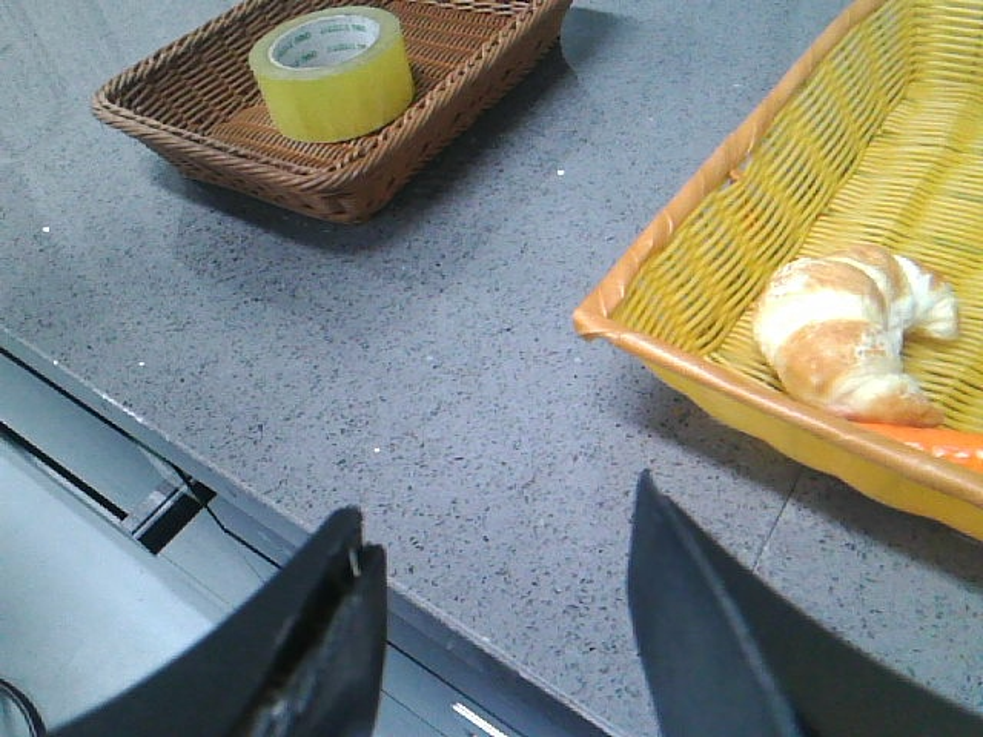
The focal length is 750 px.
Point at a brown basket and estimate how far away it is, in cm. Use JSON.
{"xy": [189, 100], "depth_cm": 57.7}
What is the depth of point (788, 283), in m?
0.333
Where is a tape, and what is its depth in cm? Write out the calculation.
Pixel: (332, 76)
Opposite edges: (261, 93), (406, 57)
Size in pixels = √((406 - 261)² + (93 - 57)²) = 149 px
Physical size ≈ 10.5 cm
Depth = focal length · physical size / size in pixels = 750 · 10.5 / 149 = 52.9 cm
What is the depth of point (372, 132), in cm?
54.8
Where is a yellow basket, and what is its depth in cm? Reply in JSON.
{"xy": [862, 149], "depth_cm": 46.6}
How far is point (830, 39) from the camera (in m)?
0.448
